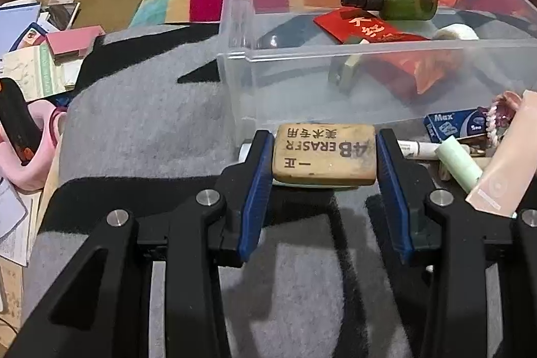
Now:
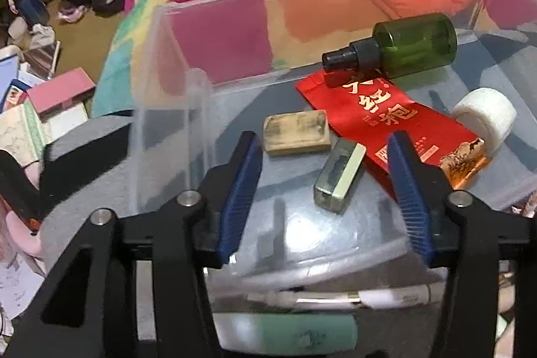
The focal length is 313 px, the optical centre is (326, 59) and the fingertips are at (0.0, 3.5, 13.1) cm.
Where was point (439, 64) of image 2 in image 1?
[423, 18]
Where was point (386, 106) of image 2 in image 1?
[382, 34]
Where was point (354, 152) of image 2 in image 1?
[357, 52]
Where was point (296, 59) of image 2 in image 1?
[314, 8]
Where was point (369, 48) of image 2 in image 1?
out of view
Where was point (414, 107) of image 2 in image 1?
[403, 35]
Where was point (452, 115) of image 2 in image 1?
[431, 38]
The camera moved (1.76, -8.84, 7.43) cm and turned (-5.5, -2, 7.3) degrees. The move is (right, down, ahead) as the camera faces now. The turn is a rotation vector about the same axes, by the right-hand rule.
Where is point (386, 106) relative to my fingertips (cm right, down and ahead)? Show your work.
In image 1: (382, 34)
Lens distortion: small
Without the rotation = (382, 34) rotated by (5.5, 2, -7.3) degrees = (389, -5)
Disparity in y = -5 - 106 = -111 px
Pixels from centre = -5 - 59 = -64 px
Depth = (focal length × move down - pixels from centre × move ahead) / disparity = (313 × (-8.84) - (-64) × 7.43) / (-111) = (-2766.92 - (-475.52)) / (-111) = -2291.4 / (-111) = 20.6 cm
Right of the camera = (x - centre x) × depth / focal length = (386 - 326) × 20.6 / 313 = 3.9 cm
Down from the camera = (y - centre y) × depth / focal length = (106 - 59) × 20.6 / 313 = 3.1 cm
From the fingertips = (right, down, depth) - fingertips = (3.9, 3.1, 20.6) - (0.0, 3.5, 13.1) = (3.9, -0.4, 7.5) cm
Between the fingers? no
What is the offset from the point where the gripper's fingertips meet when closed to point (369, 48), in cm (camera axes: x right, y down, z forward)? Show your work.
In image 1: out of view, so can't triangulate
Estimated depth ≈ 20.7 cm
Right of the camera = (x - centre x) × depth / focal length = (369 - 326) × 20.7 / 313 = 2.8 cm
Down from the camera = (y - centre y) × depth / focal length = (48 - 59) × 20.7 / 313 = -0.7 cm
From the fingertips = (right, down, depth) - fingertips = (2.8, -0.7, 20.7) - (0.0, 3.5, 13.1) = (2.8, -4.2, 7.6) cm
Between the fingers? no
